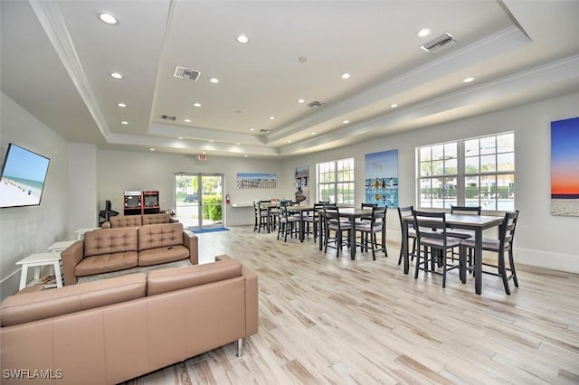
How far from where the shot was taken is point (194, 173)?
9.34 m

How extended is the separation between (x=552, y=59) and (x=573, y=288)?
3.11 metres

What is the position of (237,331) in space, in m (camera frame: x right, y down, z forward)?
(-0.43, 1.15, 2.06)

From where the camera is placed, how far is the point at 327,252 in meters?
5.48

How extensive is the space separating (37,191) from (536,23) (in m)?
6.79

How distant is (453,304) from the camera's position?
300cm

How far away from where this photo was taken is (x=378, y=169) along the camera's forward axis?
22.7 ft

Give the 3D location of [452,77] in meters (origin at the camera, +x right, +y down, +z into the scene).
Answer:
(2.48, -1.75, 3.76)

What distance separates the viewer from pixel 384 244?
16.9 ft

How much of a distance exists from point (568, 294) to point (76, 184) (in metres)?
9.97

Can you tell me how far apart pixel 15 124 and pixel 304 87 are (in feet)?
14.7

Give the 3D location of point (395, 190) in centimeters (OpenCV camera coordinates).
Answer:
(280, -6, 652)

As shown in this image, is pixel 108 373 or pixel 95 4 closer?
pixel 108 373

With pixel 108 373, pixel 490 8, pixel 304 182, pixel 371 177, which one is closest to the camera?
pixel 108 373

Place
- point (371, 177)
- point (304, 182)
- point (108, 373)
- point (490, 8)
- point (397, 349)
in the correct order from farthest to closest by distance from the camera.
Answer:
point (304, 182) → point (371, 177) → point (490, 8) → point (397, 349) → point (108, 373)

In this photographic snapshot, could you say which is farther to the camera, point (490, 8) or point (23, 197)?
point (23, 197)

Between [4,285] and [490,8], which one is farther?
[4,285]

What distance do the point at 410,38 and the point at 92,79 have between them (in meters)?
4.46

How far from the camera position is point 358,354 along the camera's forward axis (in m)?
2.12

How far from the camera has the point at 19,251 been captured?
3660 mm

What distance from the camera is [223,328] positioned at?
1.99 m

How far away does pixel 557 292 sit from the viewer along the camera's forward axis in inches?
127

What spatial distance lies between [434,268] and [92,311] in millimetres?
4549
